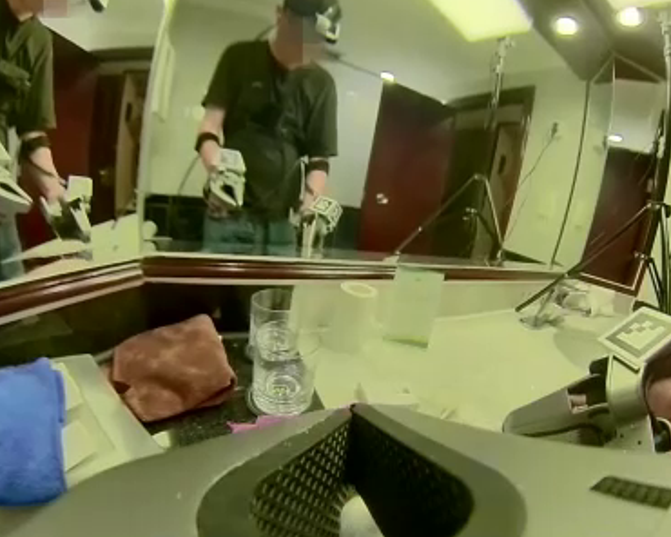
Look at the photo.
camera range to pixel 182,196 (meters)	1.54
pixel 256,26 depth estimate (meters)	1.36
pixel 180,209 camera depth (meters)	1.56
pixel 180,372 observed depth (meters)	0.29
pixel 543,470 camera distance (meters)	0.05
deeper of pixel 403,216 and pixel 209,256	pixel 403,216
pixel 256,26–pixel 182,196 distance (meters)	1.18
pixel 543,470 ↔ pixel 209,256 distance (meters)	0.43
